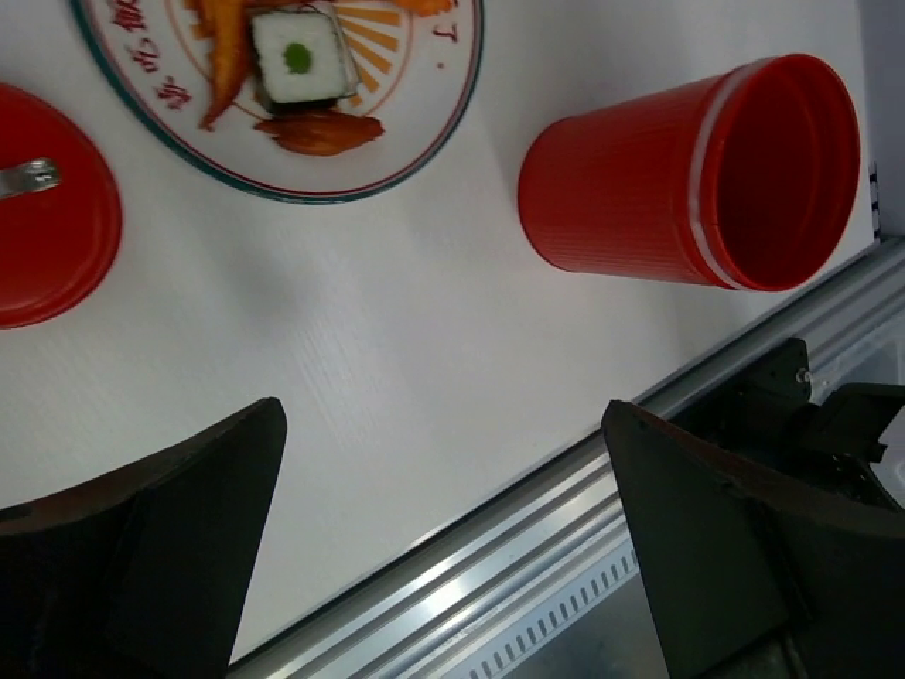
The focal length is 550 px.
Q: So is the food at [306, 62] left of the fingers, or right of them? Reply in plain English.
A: Compared with the jaws, the food at [306, 62] is off to the left.
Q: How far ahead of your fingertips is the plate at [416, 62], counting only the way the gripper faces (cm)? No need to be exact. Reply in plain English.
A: Counting only the direction the gripper points, the plate at [416, 62] is ahead of the jaw tips by 24 centimetres.
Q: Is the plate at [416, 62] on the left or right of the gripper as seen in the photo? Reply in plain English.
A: For alignment with the plate at [416, 62], the direction of travel is left.
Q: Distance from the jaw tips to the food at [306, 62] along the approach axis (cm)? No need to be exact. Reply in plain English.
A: The approach-axis offset between the TCP and the food at [306, 62] is 20 centimetres.
